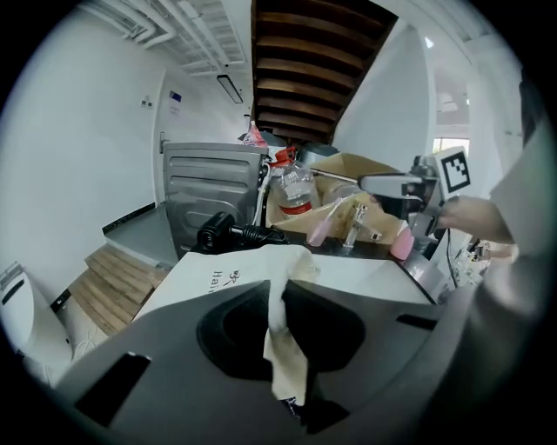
The image puts the matte black hair dryer at pixel 218,232 at a depth of 308 mm.
The z-distance from the camera to pixel 386,145 is 912 mm.
The camera is separated from pixel 290,150 by 657 mm.
